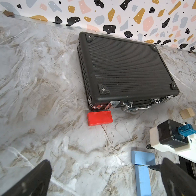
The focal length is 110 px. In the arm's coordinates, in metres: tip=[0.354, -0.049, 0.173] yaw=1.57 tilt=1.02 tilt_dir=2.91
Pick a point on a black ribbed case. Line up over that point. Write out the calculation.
Black ribbed case: pixel (125, 68)
Going straight down, the gripper lands at: (78, 166)
Offset right in the image ~ 0.094 m
Offset up in the image ~ 0.224 m
Image right, in the arm's axes = (cos(yaw), sin(yaw)) = (cos(1.57), sin(1.57)) = (0.001, 1.000)
Image up, in the arm's axes = (-sin(yaw), cos(yaw)) = (-1.000, 0.001)
Move = offset right * image right + offset up * image up = 0.094 * (0.001, 1.000) + 0.224 * (-1.000, 0.001) = (-0.224, 0.094) m
Target = tip + move = (0.354, -0.049) + (-0.224, 0.094) = (0.130, 0.045) m
Distance to move = sqrt((-0.224)**2 + 0.094**2) = 0.243 m
Lined up before moving (within 0.02 m)? 0.243 >= 0.02, so no
